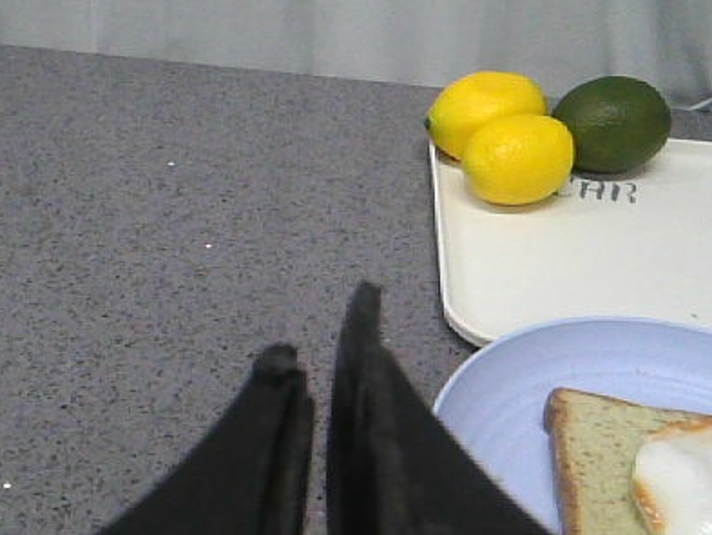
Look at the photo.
The point at x=104, y=234: less than 0.28m from camera? (Y/N)
N
How far away from the viewer does the point at x=113, y=254 sit?
0.499m
If you measured from the camera, would the point at x=551, y=379 or the point at x=314, y=204 be closer?
the point at x=551, y=379
